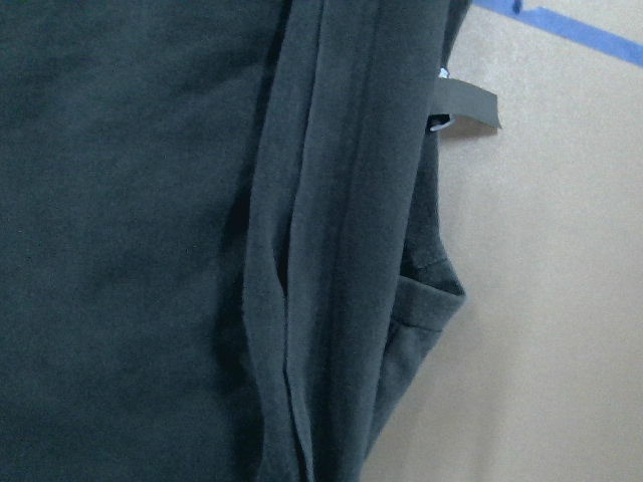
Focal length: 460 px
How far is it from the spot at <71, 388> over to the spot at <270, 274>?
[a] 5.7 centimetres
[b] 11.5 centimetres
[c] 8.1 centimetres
[c] 8.1 centimetres
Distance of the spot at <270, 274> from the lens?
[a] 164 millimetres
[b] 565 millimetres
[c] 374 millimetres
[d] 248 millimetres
[a] 164 millimetres
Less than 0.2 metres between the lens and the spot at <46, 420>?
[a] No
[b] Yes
[b] Yes
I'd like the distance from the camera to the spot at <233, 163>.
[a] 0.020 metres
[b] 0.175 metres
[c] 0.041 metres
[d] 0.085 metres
[b] 0.175 metres
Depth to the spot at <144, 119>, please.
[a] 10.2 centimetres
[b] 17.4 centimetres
[b] 17.4 centimetres
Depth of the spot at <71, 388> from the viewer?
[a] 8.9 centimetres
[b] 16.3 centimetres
[b] 16.3 centimetres
